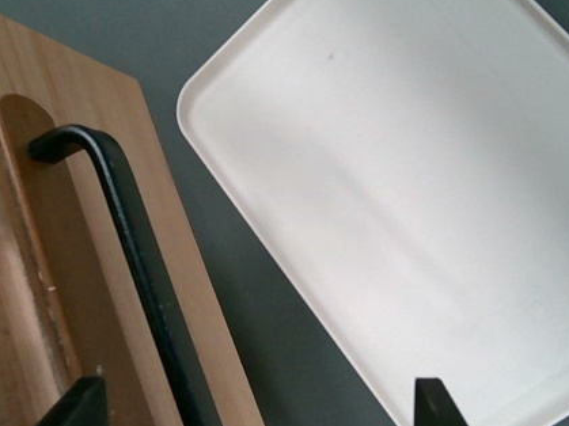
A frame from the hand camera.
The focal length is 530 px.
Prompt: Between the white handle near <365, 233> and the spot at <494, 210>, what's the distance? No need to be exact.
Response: no white handle in view

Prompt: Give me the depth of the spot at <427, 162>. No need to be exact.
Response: 39 cm

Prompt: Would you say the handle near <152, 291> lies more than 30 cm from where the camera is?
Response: no

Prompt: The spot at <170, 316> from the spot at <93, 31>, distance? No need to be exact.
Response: 41 cm

